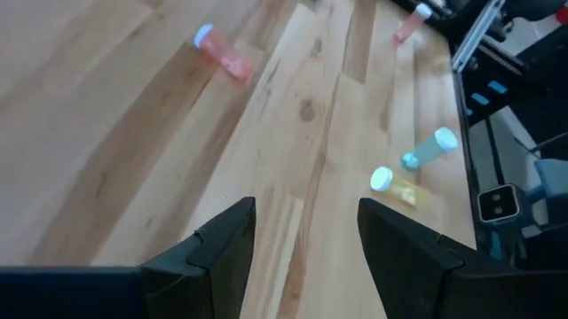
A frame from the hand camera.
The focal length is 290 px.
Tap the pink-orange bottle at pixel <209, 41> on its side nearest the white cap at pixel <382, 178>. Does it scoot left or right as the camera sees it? Left.
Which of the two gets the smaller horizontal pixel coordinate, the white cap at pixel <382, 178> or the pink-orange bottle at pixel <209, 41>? The pink-orange bottle.
